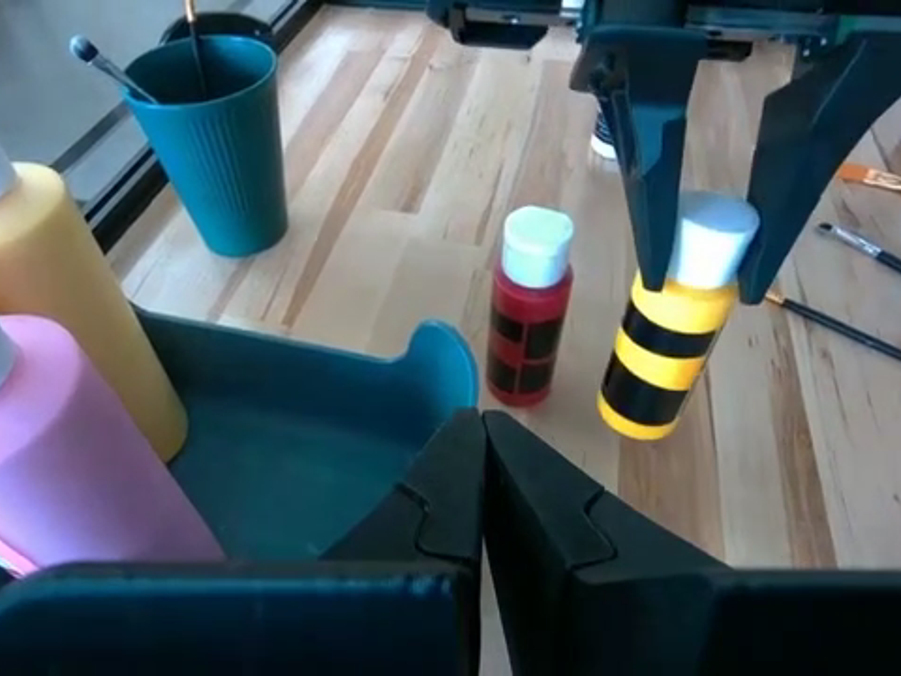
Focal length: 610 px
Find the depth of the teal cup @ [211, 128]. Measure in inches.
It's 12 inches away.
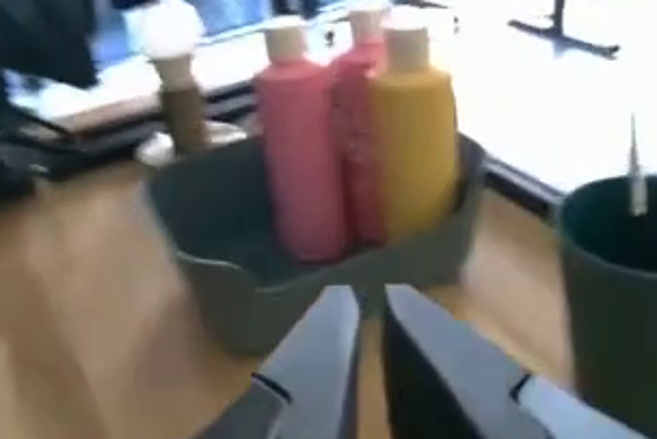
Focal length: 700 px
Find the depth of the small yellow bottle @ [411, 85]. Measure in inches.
It's 15 inches away.
